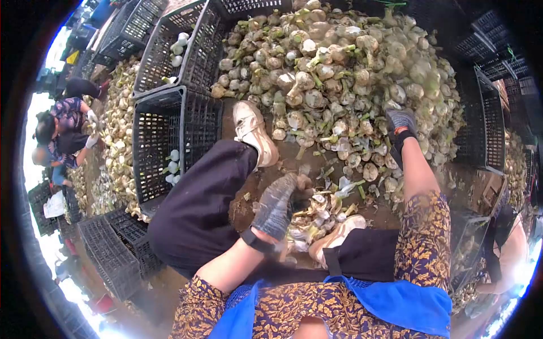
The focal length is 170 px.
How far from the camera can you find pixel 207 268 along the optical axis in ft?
0.868

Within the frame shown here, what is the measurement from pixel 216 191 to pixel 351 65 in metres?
0.517

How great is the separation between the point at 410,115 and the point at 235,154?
46.0 centimetres

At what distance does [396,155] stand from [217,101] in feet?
1.991

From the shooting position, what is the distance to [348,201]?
2.012 ft

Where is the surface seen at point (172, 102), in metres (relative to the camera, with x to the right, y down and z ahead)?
(-0.418, -0.271, 0.514)

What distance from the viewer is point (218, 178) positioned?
376 mm

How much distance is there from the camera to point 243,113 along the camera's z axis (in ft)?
1.702

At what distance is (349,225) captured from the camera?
565mm

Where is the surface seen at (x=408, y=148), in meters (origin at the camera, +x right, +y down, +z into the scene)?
(0.250, -0.054, 0.282)

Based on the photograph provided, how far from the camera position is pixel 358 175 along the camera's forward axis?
58.7 centimetres

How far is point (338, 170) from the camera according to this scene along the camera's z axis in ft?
1.950

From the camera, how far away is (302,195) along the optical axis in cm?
33.6

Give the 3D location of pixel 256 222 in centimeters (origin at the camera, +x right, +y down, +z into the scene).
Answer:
(-4.6, 7.9, 27.9)

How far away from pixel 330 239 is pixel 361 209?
17.0 centimetres

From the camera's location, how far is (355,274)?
0.340 m

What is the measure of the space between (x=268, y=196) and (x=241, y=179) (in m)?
0.175

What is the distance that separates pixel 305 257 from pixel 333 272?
14.12 inches
